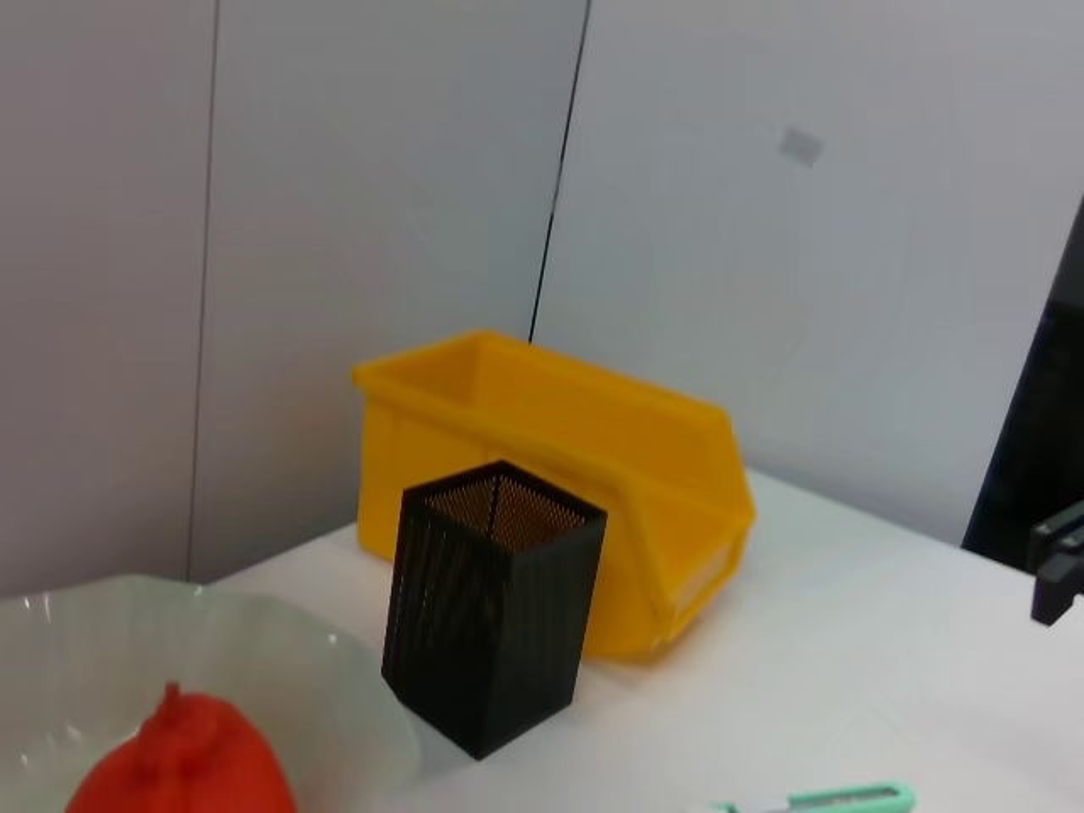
the pen holder aperture needed - 9 cm
the pen holder real-world length - 14 cm
the pen holder depth from viewpoint - 44 cm
